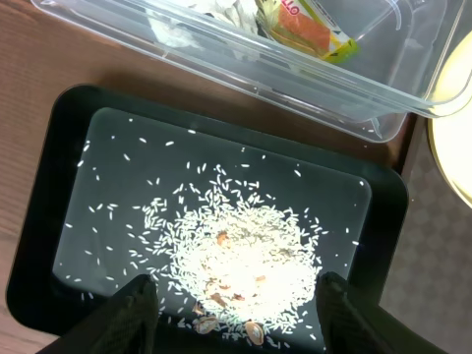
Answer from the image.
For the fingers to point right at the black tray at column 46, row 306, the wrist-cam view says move down.
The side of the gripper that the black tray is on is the left.
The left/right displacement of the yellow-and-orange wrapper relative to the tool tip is 50 mm right.
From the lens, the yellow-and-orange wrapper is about 252 mm away.
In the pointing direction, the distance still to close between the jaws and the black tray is 117 mm.
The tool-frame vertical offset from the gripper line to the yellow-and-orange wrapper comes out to 73 mm up.
